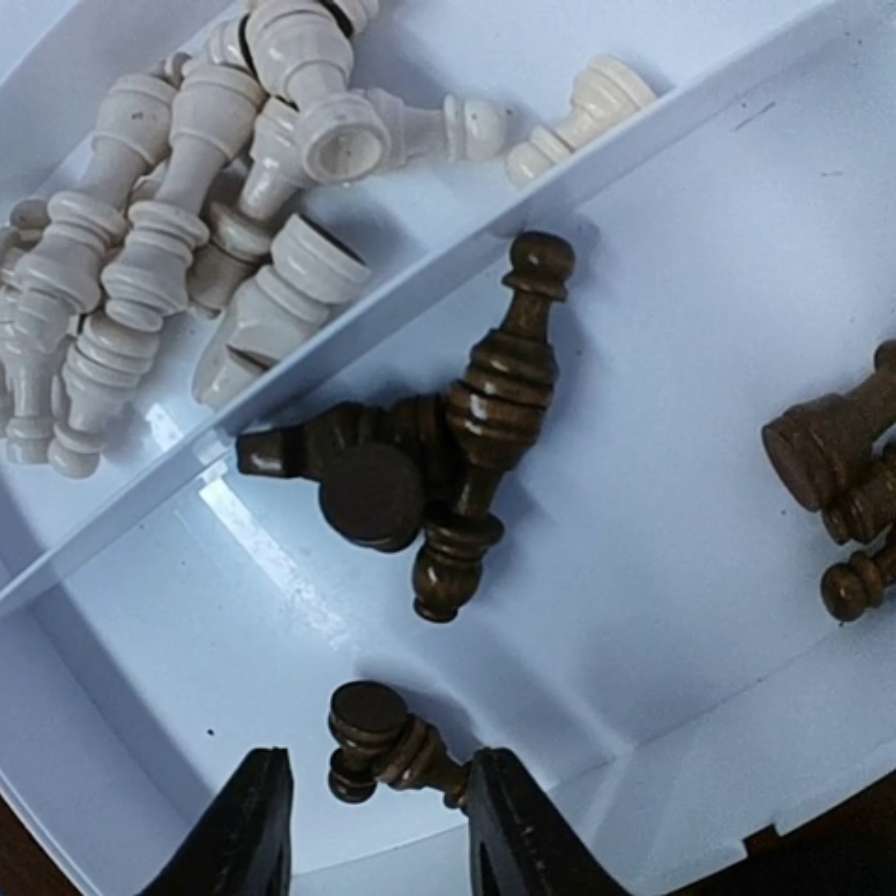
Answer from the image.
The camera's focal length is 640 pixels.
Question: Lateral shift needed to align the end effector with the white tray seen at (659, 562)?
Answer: Just about 5.2 centimeters right.

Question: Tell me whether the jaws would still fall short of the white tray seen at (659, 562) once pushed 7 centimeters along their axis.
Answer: nope

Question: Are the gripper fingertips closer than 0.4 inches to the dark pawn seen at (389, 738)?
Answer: nope

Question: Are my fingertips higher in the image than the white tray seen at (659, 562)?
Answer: Nope.

